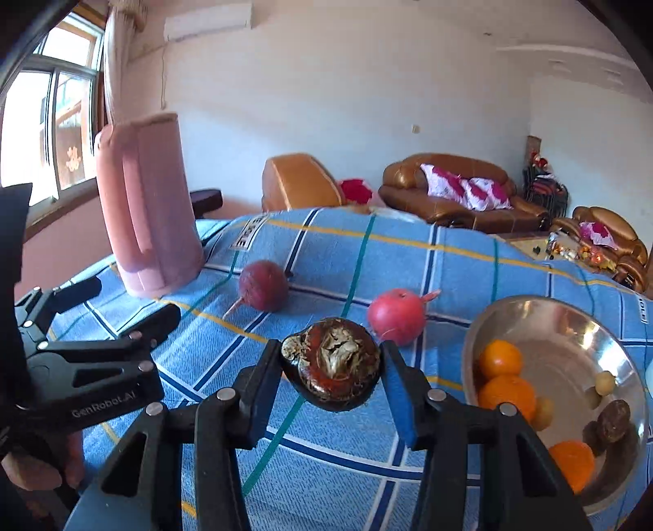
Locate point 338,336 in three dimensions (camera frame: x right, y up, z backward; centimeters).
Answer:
(0.4, -2.3, -10.4)

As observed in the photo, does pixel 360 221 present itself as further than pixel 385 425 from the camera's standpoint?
Yes

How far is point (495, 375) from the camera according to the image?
0.152 metres

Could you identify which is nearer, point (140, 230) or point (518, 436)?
point (518, 436)

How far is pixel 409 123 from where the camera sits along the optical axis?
2226 mm

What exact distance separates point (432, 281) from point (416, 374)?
0.186 metres

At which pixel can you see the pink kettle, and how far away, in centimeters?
(149, 204), 22.2 centimeters

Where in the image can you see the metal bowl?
[571,326]

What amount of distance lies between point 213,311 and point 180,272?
0.100m

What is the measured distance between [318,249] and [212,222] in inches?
10.95

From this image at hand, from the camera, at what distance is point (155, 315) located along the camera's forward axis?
0.397ft

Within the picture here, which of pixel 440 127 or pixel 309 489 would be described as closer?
pixel 309 489

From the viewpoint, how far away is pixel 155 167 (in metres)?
0.212

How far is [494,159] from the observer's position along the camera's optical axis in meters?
2.673

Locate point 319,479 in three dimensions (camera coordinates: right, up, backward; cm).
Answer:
(-0.6, -11.9, -11.6)

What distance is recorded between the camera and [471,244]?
0.255 m

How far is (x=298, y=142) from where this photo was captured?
2070 millimetres

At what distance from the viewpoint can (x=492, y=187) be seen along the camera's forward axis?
2235 mm

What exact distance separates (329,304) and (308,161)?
118.3cm
